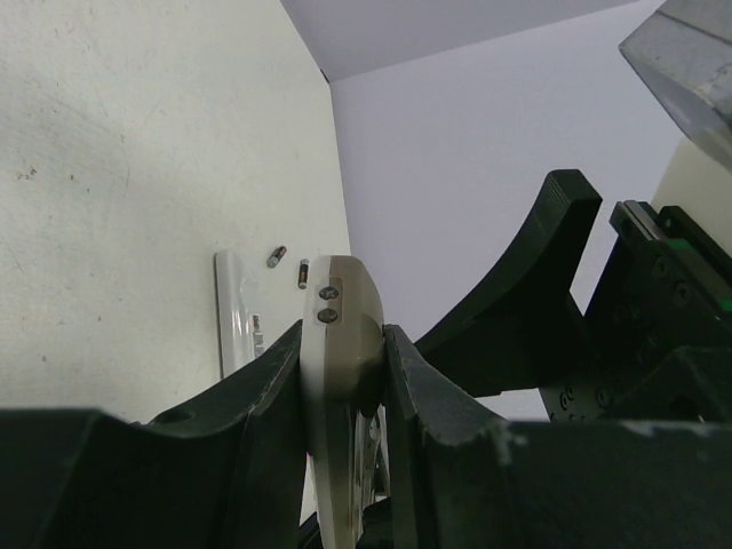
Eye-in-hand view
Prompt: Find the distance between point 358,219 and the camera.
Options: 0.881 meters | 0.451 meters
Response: 0.881 meters

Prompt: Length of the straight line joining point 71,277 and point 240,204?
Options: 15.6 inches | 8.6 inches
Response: 8.6 inches

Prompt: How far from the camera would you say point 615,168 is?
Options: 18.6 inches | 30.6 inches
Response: 30.6 inches

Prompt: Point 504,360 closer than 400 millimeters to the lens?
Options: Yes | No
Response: Yes

